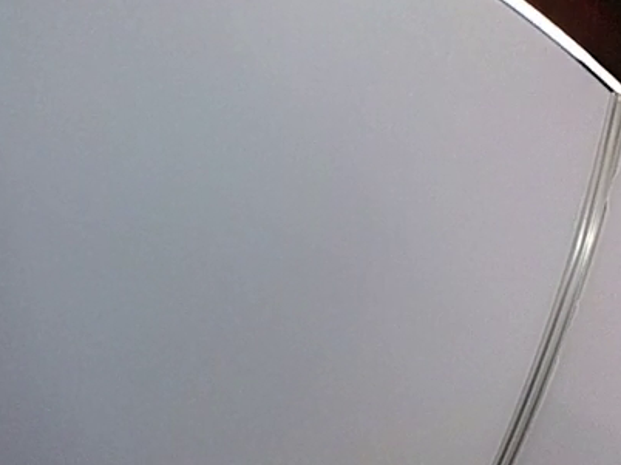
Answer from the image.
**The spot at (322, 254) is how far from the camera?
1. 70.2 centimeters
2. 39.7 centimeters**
1.

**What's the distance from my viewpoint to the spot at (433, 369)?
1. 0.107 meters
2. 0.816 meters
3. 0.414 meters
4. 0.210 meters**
2.

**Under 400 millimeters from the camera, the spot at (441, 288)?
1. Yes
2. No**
2.

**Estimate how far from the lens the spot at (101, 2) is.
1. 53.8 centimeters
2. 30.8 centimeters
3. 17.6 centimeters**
1.

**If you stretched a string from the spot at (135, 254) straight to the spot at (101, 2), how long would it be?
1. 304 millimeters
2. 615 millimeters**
1.

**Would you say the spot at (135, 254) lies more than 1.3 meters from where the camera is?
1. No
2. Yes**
1.

